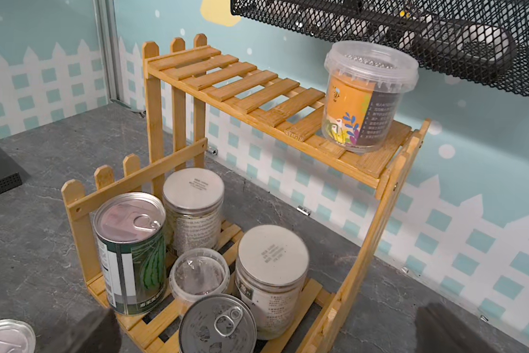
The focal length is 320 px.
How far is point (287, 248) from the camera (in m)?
0.38
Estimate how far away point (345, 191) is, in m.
0.60
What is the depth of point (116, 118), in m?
0.81
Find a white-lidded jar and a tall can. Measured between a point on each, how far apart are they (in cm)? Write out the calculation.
White-lidded jar: at (274, 258), depth ~ 36.6 cm
Tall can: at (128, 221), depth ~ 35.7 cm
Gap in the image plane ~ 16.9 cm
Depth gap = 36.6 - 35.7 = 0.9 cm
Total distance = sqrt(gap in the image plane**2 + depth gap**2) = sqrt(16.9**2 + 0.9**2) = 16.9 cm
